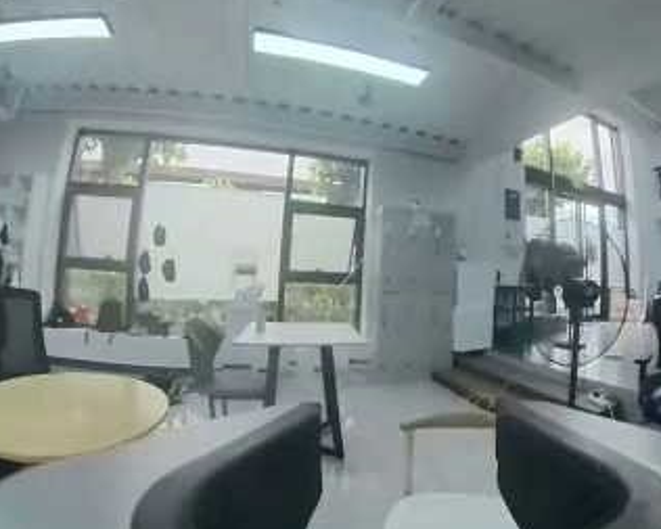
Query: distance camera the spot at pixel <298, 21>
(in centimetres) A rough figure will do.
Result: roughly 206 centimetres
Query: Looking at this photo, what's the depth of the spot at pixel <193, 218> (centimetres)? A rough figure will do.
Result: roughly 370 centimetres
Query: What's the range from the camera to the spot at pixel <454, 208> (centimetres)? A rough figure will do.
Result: roughly 401 centimetres
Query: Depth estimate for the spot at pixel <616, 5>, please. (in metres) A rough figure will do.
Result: roughly 1.14 metres
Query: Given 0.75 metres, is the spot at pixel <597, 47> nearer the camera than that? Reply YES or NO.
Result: NO
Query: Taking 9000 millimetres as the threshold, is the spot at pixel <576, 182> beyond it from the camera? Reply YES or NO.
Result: NO
